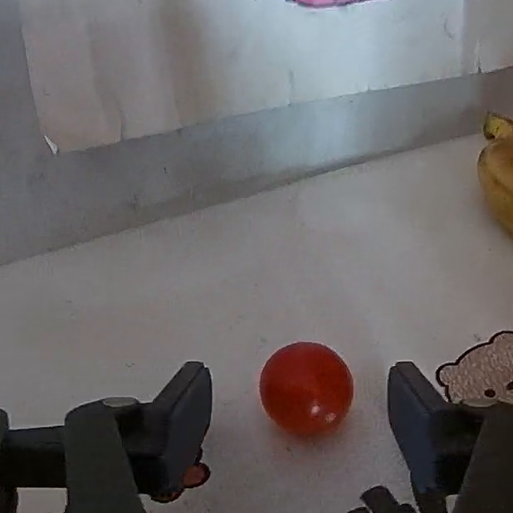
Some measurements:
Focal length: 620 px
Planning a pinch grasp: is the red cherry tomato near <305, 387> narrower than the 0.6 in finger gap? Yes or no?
no

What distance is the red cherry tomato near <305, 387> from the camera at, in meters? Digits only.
0.160

